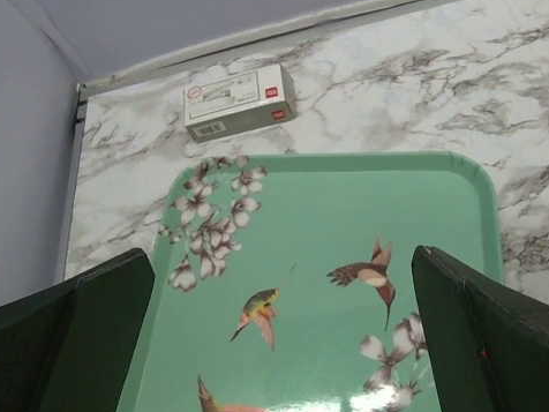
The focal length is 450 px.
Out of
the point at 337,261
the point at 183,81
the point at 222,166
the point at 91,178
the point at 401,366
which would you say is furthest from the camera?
the point at 183,81

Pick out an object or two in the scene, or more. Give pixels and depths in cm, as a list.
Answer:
- small box [239, 100]: 47.0 cm

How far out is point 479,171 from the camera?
0.384 meters

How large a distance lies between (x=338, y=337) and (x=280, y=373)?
5.5cm

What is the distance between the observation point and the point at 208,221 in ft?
1.480

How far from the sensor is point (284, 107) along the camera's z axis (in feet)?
1.534

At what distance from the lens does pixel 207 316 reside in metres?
0.406

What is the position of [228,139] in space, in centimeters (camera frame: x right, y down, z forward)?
(-4.9, -7.3, 49.5)

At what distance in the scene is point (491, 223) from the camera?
14.36 inches

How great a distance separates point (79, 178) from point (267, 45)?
0.884 ft

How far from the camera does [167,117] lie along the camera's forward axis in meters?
0.535

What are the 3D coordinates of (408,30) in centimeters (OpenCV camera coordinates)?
(15.2, -19.8, 49.9)

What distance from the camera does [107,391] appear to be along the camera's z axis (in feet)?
0.388

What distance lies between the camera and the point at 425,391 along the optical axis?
0.331 m

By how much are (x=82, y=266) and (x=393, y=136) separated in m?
0.340

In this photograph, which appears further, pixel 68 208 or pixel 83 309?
pixel 68 208

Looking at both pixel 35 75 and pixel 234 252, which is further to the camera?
pixel 35 75

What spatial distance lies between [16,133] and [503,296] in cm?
52.2
